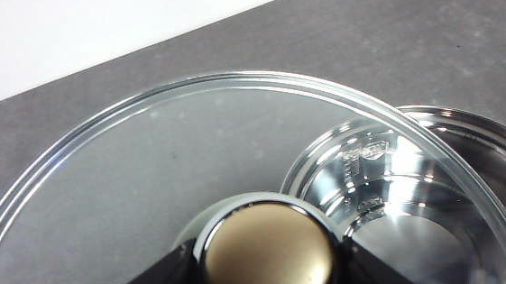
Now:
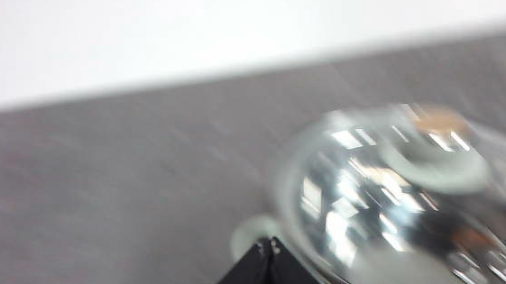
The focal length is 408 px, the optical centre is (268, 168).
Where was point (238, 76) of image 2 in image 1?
[230, 31]
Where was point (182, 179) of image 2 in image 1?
[194, 170]
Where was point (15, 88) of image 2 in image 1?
[11, 84]
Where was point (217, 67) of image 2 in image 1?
[206, 22]
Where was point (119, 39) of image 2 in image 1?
[99, 15]
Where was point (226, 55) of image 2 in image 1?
[213, 8]
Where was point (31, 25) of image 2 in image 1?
[8, 21]
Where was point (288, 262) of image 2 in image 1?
on the gripper
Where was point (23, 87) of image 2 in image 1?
[19, 82]
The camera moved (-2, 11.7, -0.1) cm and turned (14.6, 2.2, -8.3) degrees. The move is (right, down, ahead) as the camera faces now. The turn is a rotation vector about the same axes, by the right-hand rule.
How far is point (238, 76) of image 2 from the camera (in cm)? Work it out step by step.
Same point in image 1: (230, 31)
Lens distortion: small
Corrected for the turn = (230, 31) rotated by (-14.6, -2.2, 8.3) degrees = (228, 134)
Disparity in y = 134 - 76 = 58 px
Pixels from centre = 134 - 168 = -34 px
Depth = (focal length · move down - pixels from centre · move ahead) / disparity = (408 · 11.7 - (-34) · (-0.1)) / 58 = (4773.6 - 3.4) / 58 = 4770.2 / 58 = 82.2 cm
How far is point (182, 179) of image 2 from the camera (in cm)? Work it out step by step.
Same point in image 1: (194, 170)
Lens distortion: small
Corrected for the turn = (194, 170) rotated by (-14.6, -2.2, 8.3) degrees = (168, 264)
Disparity in y = 264 - 179 = 85 px
Pixels from centre = 264 - 168 = 96 px
Depth = (focal length · move down - pixels from centre · move ahead) / disparity = (408 · 11.7 - 96 · (-0.1)) / 85 = (4773.6 - (-9.6)) / 85 = 4783.2 / 85 = 56.3 cm
